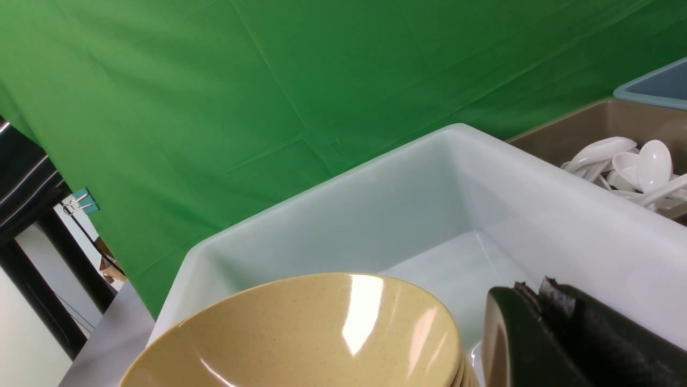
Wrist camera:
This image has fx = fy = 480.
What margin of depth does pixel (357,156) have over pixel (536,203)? approx. 25.4 centimetres
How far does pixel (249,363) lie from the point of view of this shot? approx. 39.1 centimetres
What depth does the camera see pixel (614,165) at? approx. 58.2 centimetres
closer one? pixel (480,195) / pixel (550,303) pixel (550,303)
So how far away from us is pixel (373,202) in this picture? approx. 65.9 centimetres
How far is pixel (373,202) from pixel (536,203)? approx. 26.0 centimetres
